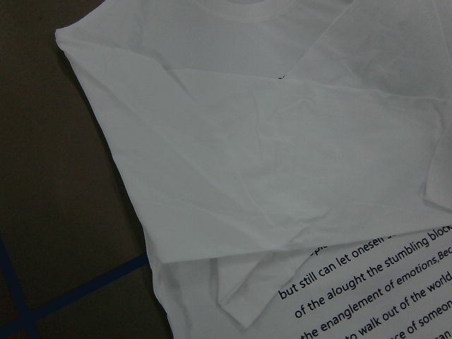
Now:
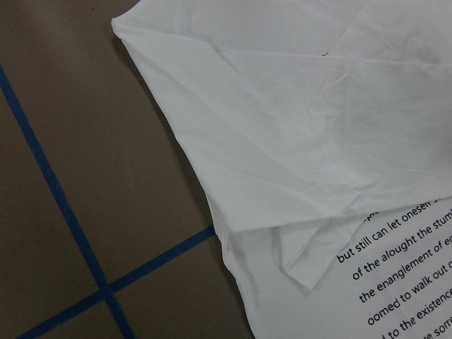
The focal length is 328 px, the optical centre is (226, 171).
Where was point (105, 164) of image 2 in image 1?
[36, 182]
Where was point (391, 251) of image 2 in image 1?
[338, 289]
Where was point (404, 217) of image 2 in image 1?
[354, 252]
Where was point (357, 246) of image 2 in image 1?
[301, 281]
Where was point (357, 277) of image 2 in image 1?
[299, 315]
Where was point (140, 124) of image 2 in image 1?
[78, 141]
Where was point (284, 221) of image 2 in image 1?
[223, 252]
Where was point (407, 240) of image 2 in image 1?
[355, 278]
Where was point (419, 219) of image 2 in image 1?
[370, 255]
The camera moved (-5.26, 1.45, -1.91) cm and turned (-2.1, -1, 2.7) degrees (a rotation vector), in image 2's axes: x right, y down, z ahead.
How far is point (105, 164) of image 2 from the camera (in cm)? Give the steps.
In image 1: (36, 182)
Lens distortion: small
With the camera's turn undone = (36, 182) rotated by (2.1, 1, -2.7) degrees = (44, 179)
Shift in x = 44 − 105 = -61 px
Pixels from centre = 44 − 226 = -182 px
Depth = (focal length × move right − pixels from centre × move ahead) ÷ shift = (328 × (-5.26) − (-182) × (-1.91)) ÷ (-61) = (-1725.28 − 347.62) ÷ (-61) = -2072.9 ÷ (-61) = 34.0 cm
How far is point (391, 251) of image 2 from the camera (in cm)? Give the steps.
In image 1: (338, 289)
Lens distortion: small
With the camera's turn undone = (338, 289) rotated by (2.1, 1, -2.7) degrees = (348, 271)
Shift in x = 348 − 391 = -43 px
Pixels from centre = 348 − 226 = 122 px
Depth = (focal length × move right − pixels from centre × move ahead) ÷ shift = (328 × (-5.26) − 122 × (-1.91)) ÷ (-43) = (-1725.28 − (-233.02)) ÷ (-43) = -1492.26 ÷ (-43) = 34.7 cm
